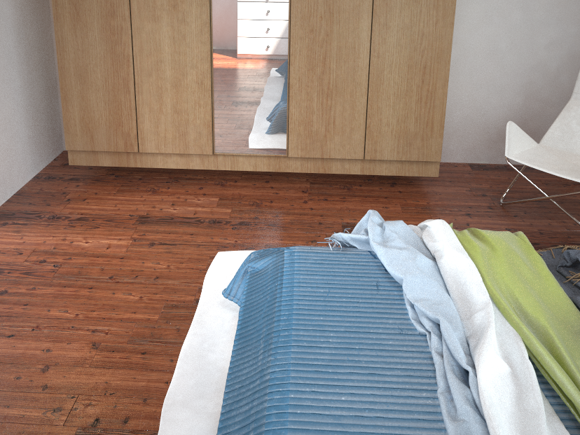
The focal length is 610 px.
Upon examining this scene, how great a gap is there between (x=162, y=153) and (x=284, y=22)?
1.07 metres

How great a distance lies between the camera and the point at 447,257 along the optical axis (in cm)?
221

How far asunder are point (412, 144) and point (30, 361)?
7.30 feet

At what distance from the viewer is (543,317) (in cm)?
191

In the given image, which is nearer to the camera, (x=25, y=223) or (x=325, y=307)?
(x=325, y=307)

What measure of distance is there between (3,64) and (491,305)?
9.16 ft

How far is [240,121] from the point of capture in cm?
347

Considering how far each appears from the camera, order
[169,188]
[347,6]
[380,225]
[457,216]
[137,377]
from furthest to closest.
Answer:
[169,188]
[457,216]
[347,6]
[380,225]
[137,377]

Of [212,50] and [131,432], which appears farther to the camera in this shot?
[212,50]

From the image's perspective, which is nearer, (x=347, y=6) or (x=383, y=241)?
(x=383, y=241)

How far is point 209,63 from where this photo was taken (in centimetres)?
331

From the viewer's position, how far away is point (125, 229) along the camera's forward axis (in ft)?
10.5

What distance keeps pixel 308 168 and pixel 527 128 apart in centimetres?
154

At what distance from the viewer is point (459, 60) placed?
384 cm

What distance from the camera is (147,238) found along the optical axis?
3105 millimetres

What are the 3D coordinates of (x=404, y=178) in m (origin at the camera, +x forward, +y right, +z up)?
(3.87, 0.72, 0.24)

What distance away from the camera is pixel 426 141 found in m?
3.47

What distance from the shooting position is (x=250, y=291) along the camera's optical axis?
230 centimetres

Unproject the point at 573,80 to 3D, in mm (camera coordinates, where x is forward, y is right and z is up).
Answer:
(3874, 1818, 872)

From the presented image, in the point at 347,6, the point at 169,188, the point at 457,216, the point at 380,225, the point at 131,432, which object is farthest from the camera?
the point at 169,188

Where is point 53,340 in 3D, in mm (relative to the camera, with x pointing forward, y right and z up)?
(2381, -890, -455)

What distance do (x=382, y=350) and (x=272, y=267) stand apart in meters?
0.61

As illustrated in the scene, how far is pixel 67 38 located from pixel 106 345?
5.94 feet
